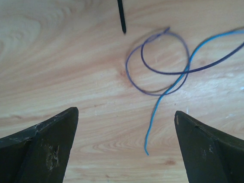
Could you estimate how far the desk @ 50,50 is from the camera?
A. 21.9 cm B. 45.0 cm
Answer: A
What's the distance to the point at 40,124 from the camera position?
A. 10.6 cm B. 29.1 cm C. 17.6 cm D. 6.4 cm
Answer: A
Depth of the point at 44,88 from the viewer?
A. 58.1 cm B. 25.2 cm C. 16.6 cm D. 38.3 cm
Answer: B
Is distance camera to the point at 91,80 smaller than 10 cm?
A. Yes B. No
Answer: B
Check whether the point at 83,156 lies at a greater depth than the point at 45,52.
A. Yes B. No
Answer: A
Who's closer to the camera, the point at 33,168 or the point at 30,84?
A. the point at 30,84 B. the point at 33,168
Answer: B
